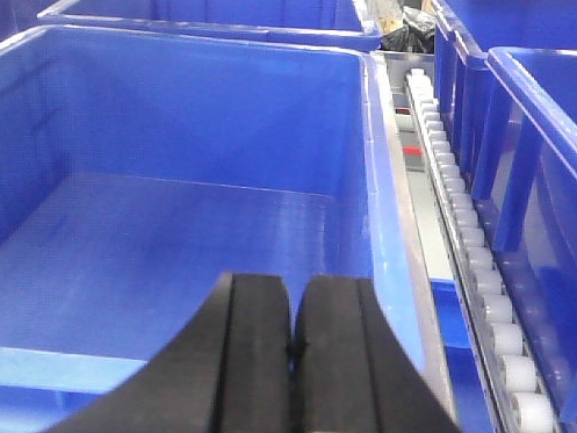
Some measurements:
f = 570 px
How far from the camera would you say the surface at (x=274, y=20) is?
[a] 100.8 cm [b] 67.5 cm
Answer: a
Depth to the surface at (x=28, y=183), please.
[a] 53.7 cm [b] 109.5 cm [c] 26.4 cm
Answer: a
Which sits further from the lens, the surface at (x=540, y=118) or the surface at (x=93, y=253)?
[a] the surface at (x=93, y=253) [b] the surface at (x=540, y=118)
Answer: a
What depth does the camera see the surface at (x=326, y=6) at?
[a] 54.2 cm [b] 99.0 cm
Answer: b
From this vantage point, how far off is the surface at (x=495, y=331)?
[a] 34.1 cm [b] 48.5 cm
Answer: b
